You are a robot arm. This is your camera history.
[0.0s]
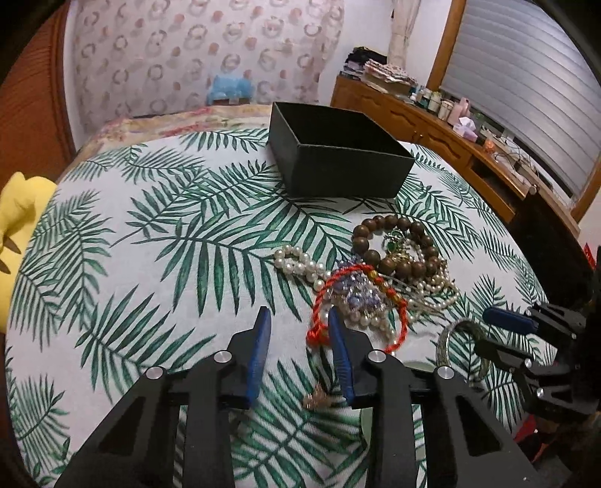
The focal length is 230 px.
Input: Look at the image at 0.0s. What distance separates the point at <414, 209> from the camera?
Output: 24.4 cm
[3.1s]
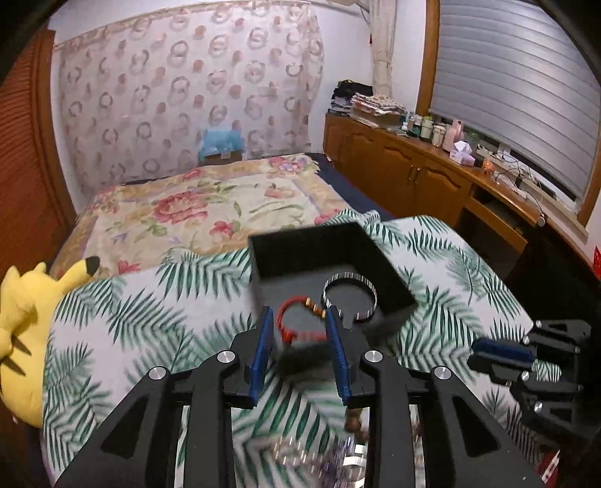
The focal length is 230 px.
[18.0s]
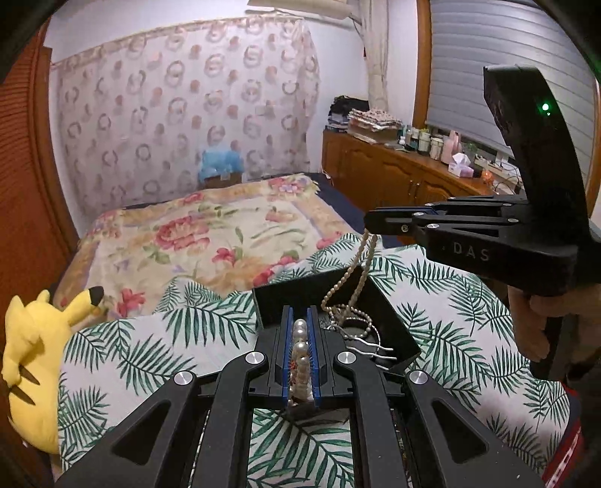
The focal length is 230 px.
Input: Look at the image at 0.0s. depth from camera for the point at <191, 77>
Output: 129.8 cm
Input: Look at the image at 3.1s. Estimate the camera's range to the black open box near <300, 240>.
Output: 25.0 cm
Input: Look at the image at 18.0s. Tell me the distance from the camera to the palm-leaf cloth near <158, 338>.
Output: 23.1 cm
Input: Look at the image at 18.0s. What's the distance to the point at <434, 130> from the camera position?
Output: 143.3 cm
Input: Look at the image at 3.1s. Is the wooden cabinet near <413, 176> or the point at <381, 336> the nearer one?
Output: the point at <381, 336>
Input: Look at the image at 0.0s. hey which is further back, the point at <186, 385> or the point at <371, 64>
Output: the point at <371, 64>
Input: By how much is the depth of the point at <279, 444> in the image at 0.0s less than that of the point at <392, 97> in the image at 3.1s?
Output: 148.9 cm
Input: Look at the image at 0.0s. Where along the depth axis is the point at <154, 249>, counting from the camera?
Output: 15.1 cm
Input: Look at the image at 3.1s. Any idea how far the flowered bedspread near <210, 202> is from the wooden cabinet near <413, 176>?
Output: 117.8 cm
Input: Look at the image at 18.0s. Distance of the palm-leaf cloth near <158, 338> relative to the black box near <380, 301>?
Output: 26.4 cm
